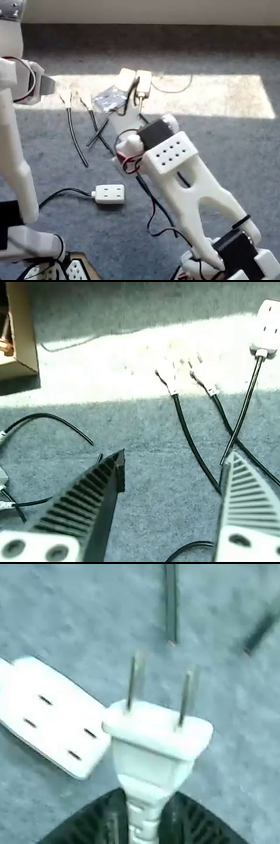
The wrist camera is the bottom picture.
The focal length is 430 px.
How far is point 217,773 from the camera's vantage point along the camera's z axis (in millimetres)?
204

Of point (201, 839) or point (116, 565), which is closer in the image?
point (201, 839)

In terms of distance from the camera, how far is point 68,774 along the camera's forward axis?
20.9 centimetres

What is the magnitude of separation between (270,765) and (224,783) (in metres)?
0.02

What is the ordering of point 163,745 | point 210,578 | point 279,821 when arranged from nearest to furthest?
point 163,745, point 210,578, point 279,821

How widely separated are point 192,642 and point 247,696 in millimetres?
35

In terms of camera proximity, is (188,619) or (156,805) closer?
(156,805)

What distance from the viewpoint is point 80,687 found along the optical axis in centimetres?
19.5

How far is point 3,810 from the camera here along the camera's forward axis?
21.5cm

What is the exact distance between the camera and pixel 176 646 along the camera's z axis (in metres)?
0.19

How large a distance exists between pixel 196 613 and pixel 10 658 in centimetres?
8.4

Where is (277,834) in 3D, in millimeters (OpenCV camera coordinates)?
(68, 65, 208)

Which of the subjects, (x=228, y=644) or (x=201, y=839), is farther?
(x=228, y=644)

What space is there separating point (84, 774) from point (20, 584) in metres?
0.09

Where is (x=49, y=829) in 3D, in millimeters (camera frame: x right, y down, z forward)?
(-44, 62, 216)

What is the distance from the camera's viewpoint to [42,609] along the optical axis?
19.2 centimetres

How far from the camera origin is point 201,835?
108mm

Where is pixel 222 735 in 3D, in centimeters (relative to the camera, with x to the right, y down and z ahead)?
(3.8, 1.5, 19.9)

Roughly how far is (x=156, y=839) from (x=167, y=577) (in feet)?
0.36

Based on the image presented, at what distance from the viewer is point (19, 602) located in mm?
192

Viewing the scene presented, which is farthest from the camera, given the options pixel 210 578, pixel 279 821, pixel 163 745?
pixel 279 821

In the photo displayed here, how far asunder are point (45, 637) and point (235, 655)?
0.275 feet

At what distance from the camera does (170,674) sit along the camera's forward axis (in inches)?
7.68
